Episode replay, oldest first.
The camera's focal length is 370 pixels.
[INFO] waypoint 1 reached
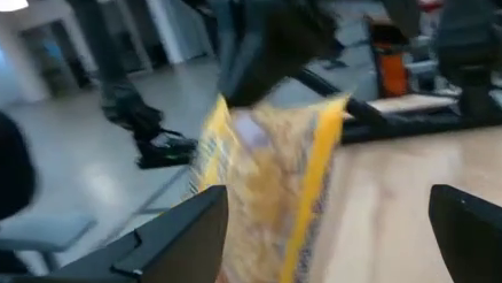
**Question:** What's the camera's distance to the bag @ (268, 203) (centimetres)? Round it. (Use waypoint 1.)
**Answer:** 19cm

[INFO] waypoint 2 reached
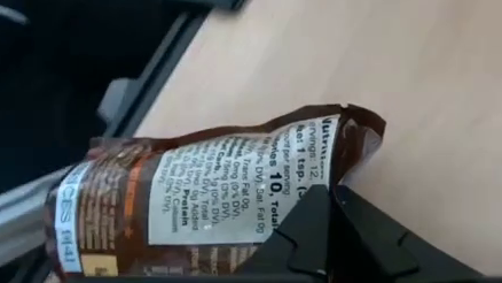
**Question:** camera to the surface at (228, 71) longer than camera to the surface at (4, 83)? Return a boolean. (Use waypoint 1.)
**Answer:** False

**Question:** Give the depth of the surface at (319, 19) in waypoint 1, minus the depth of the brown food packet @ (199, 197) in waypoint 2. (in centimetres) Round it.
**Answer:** 10cm

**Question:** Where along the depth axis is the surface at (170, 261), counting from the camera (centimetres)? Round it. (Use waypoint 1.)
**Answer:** 7cm

